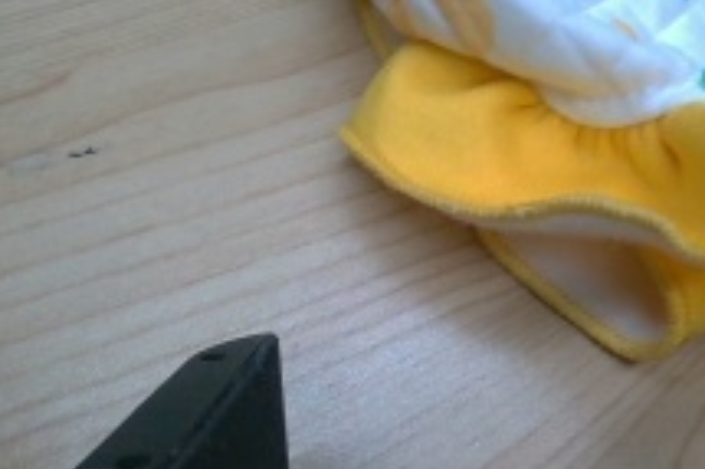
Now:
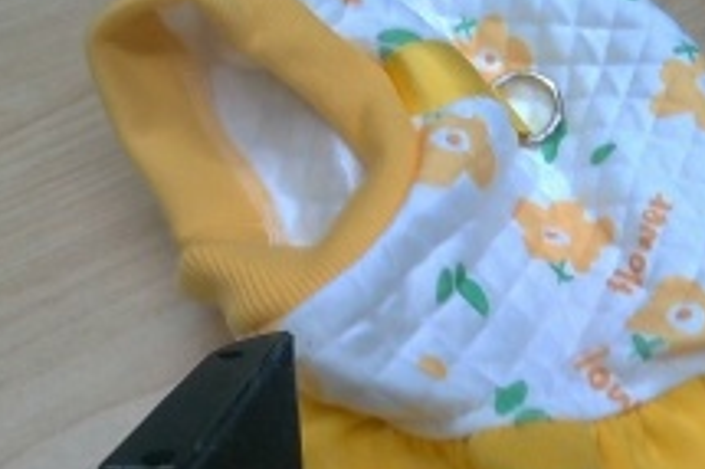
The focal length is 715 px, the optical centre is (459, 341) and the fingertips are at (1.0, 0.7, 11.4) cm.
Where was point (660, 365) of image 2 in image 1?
out of view
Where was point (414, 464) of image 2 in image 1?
[583, 157]
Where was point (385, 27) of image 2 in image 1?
out of view
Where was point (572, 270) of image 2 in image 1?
out of view
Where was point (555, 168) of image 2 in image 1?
out of view
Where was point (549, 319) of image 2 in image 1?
out of view
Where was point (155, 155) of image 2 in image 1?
out of view
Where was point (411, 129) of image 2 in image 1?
out of view
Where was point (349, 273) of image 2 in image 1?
out of view
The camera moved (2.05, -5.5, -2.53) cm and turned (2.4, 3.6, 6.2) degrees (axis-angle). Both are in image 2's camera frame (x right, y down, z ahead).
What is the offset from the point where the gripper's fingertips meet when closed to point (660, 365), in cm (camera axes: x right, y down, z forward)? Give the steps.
Same point in image 1: out of view, so can't triangulate
Estimated depth ≈ 16.1 cm
Right of the camera = (x - centre x) * depth / focal length = (660 - 459) * 16.1 / 715 = 4.5 cm
Down from the camera = (y - centre y) * depth / focal length = (365 - 341) * 16.1 / 715 = 0.5 cm
From the fingertips = (right, down, depth) - fingertips = (4.5, 0.5, 16.1) - (1.0, 0.7, 11.4) = (3.5, -0.2, 4.7) cm
Between the fingers? no
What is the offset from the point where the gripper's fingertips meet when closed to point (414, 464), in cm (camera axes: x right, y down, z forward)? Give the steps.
Same point in image 1: (583, 157)
Lens distortion: small
Without the rotation = (583, 157) rotated by (-2.4, -3.6, -6.2) degrees = (518, 180)
Parallax in y = 180 - 464 = -284 px
Pixels from centre = 180 - 341 = -161 px
Depth = (focal length * move down - pixels from centre * move ahead) / parallax = (715 * (-5.5) - (-161) * (-2.53)) / (-284) = (-3932.5 - 407.33) / (-284) = -4339.83 / (-284) = 15.3 cm
Right of the camera = (x - centre x) * depth / focal length = (414 - 459) * 15.3 / 715 = -1.0 cm
Down from the camera = (y - centre y) * depth / focal length = (464 - 341) * 15.3 / 715 = 2.6 cm
From the fingertips = (right, down, depth) - fingertips = (-1.0, 2.6, 15.3) - (1.0, 0.7, 11.4) = (-2.0, 1.9, 3.9) cm
Between the fingers? no
